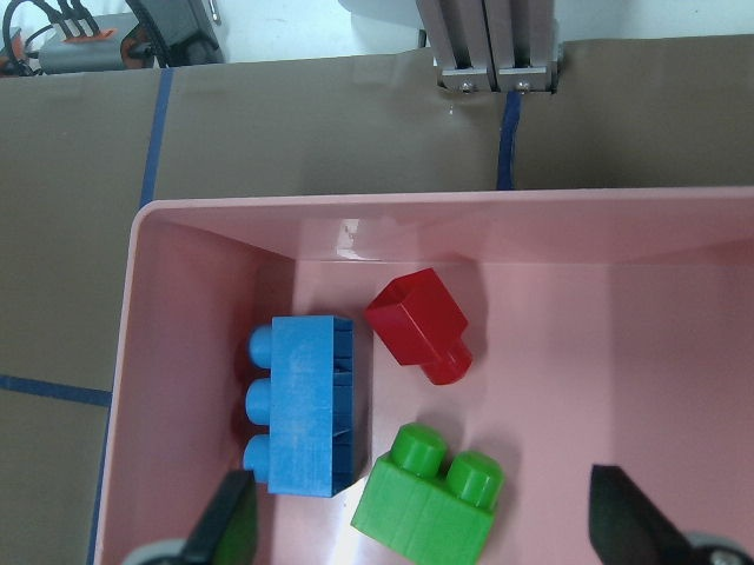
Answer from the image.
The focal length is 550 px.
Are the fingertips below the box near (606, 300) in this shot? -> yes
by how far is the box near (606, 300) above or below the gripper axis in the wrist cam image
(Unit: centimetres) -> up by 3.3 cm
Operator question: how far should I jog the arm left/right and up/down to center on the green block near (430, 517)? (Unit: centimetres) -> right by 1.3 cm, then down by 6.7 cm
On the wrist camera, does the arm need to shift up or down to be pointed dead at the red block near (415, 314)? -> up
